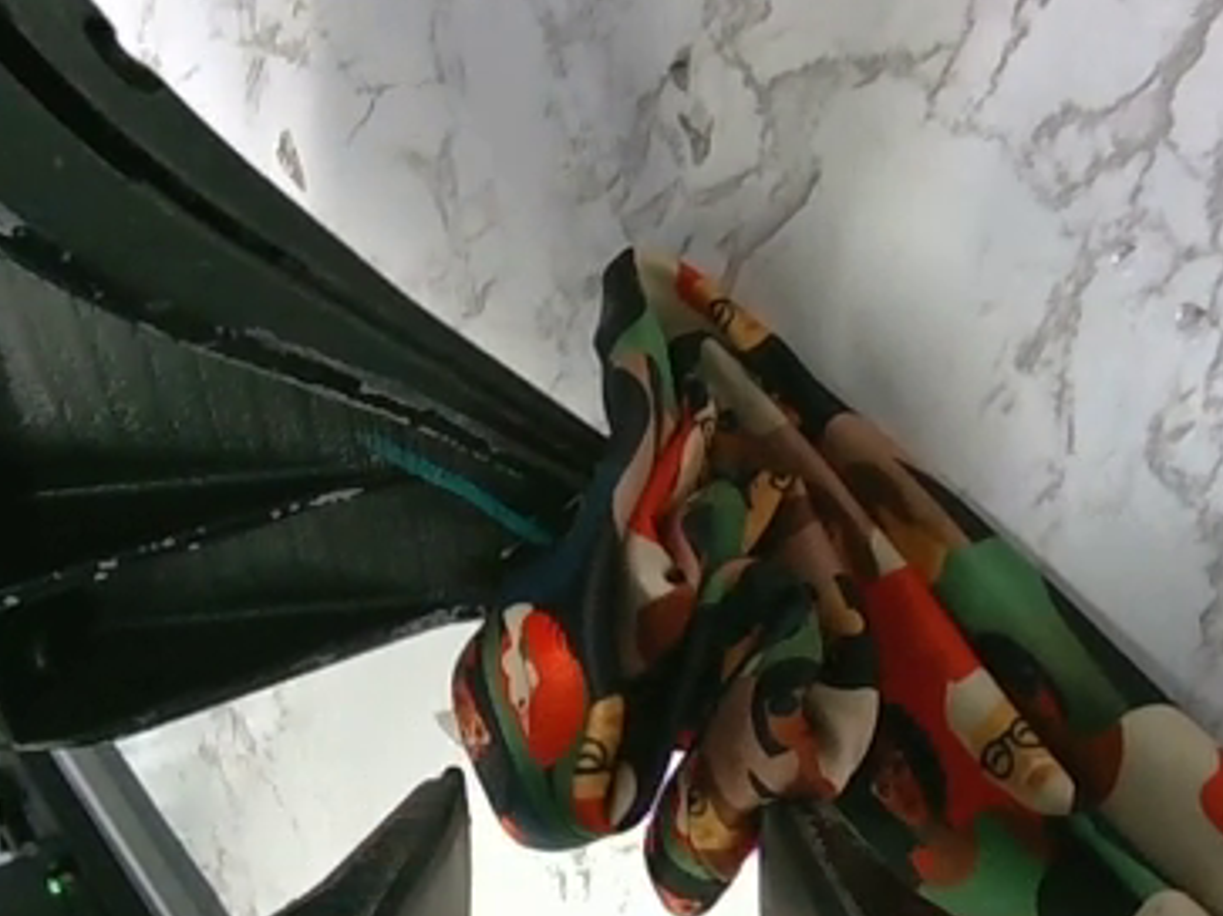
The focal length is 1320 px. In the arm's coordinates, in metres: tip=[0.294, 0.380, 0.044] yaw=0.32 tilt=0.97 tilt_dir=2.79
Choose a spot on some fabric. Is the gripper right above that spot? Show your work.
Fabric: at (766, 604)
Where the gripper would land: (613, 809)
Offset right in the picture ~ 0.012 m
Offset up in the picture ~ 0.024 m
Picture right, in the arm's axes = (cos(yaw), sin(yaw)) = (cos(0.32), sin(0.32)) = (0.949, 0.315)
Picture up, in the arm's axes = (-sin(yaw), cos(yaw)) = (-0.315, 0.949)
Move = offset right * picture right + offset up * picture up = 0.012 * (0.949, 0.315) + 0.024 * (-0.315, 0.949) = (0.004, 0.027) m
New position = tip + move = (0.294, 0.380) + (0.004, 0.027) = (0.298, 0.407) m
Length of the move = sqrt(0.004**2 + 0.027**2) = 0.027 m
Lined up (within 0.02 m)? 0.027 >= 0.02, so no
